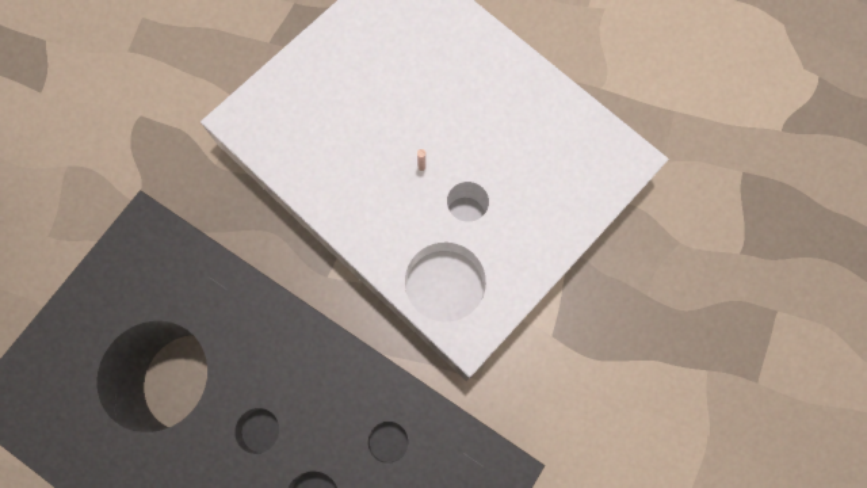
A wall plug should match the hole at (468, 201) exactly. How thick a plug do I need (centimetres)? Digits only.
2.1
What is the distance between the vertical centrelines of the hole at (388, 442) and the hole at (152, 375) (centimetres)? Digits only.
10.4
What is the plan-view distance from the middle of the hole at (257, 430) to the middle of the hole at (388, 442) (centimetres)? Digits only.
5.4
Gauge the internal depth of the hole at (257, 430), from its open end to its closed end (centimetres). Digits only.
1.1
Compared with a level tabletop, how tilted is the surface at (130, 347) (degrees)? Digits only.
90
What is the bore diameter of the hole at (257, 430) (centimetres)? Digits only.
1.8
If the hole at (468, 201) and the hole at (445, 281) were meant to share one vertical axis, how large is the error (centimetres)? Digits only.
4.1
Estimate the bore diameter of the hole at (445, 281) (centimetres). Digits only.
3.8
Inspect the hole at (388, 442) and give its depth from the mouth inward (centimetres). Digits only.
0.9
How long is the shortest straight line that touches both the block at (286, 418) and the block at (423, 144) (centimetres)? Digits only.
1.4
